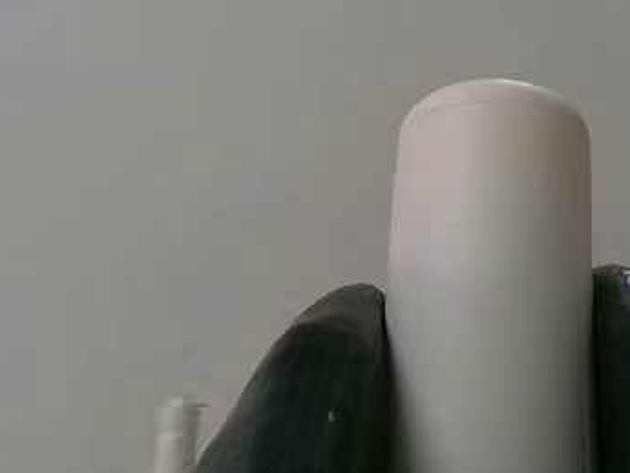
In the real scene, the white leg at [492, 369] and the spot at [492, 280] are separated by 1.0 centimetres, point to point.
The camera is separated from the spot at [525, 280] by 8.0 centimetres.
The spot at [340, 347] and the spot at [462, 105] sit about 3.5 centimetres from each other.
